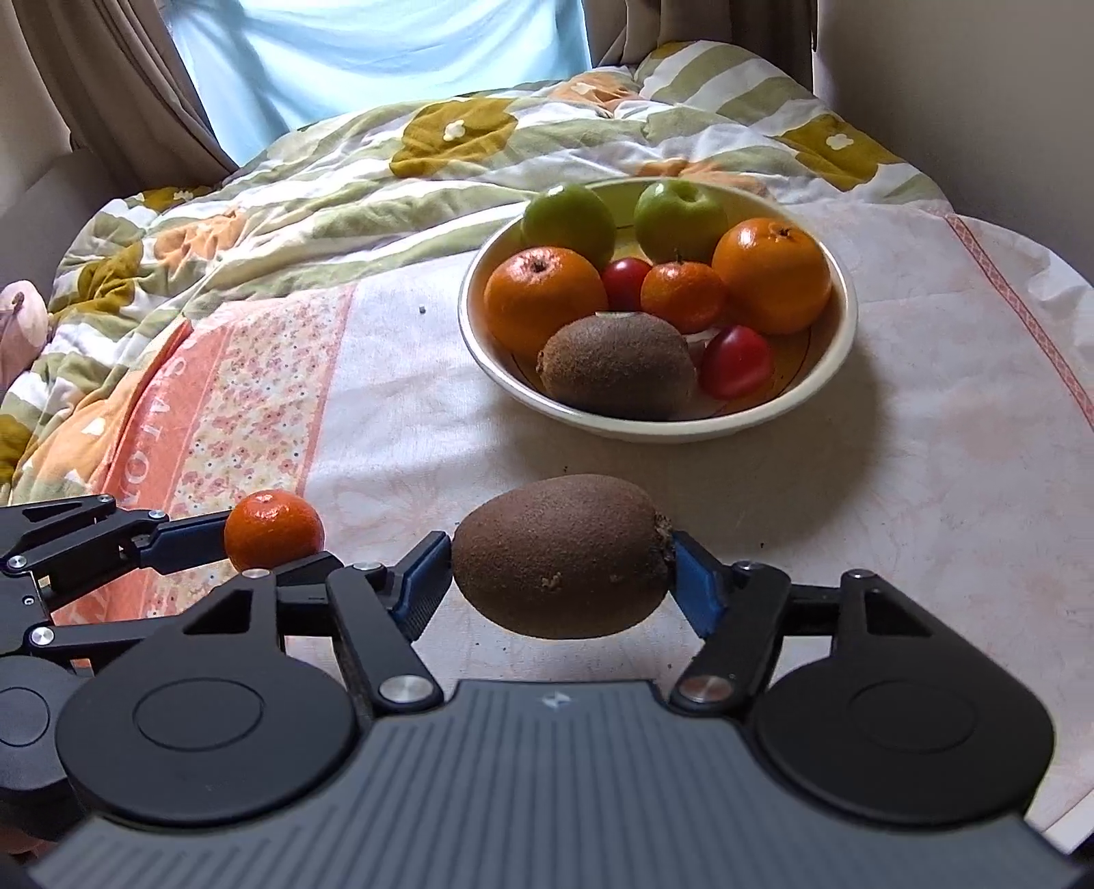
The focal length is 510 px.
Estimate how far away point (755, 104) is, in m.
0.811
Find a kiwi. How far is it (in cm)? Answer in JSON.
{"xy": [571, 556], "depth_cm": 11.5}
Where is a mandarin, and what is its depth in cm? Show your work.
Location: (541, 288)
Endpoints: (489, 329), (590, 263)
Size in pixels = √((590 - 489)² + (329 - 263)²) = 121 px
Physical size ≈ 5.7 cm
Distance from the camera = focal length × physical size / size in pixels = 510 × 5.7 / 121 = 24.0 cm
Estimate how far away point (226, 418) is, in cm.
28.0
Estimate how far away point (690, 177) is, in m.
0.680
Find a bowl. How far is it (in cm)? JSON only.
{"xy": [826, 350], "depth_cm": 20.9}
